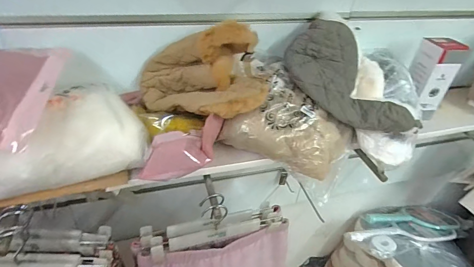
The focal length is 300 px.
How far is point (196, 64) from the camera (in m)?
0.557
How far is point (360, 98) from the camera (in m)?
0.639
